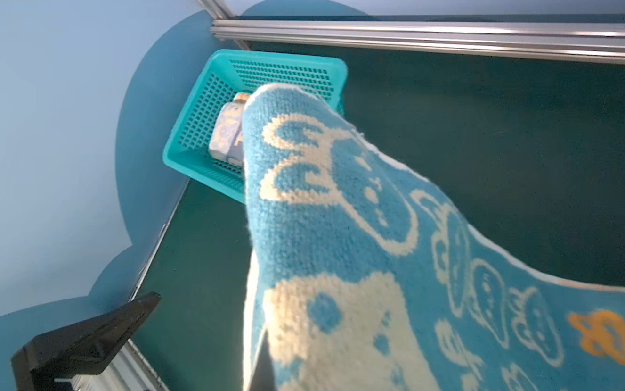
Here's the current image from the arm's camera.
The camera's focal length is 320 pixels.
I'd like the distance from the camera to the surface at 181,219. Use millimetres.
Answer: 711 mm
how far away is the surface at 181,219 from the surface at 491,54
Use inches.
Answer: 26.0 in
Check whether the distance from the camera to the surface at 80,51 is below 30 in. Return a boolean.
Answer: true
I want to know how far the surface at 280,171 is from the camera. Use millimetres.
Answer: 88 mm
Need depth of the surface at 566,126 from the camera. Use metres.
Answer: 0.449 m
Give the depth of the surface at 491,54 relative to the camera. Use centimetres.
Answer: 49.6 cm
